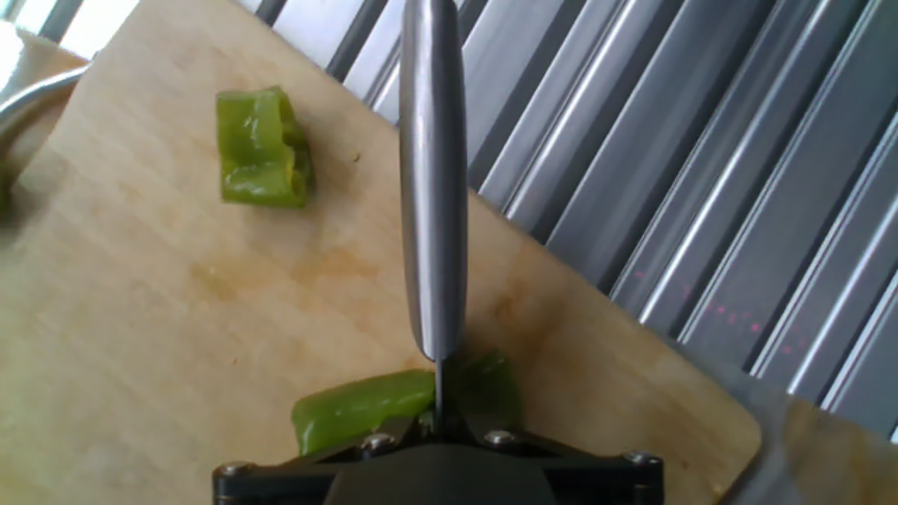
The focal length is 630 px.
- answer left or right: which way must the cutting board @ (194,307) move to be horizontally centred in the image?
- right
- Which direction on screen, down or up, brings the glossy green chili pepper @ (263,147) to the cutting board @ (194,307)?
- down
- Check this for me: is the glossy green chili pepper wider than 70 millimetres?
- nope
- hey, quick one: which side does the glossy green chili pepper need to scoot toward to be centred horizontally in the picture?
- right
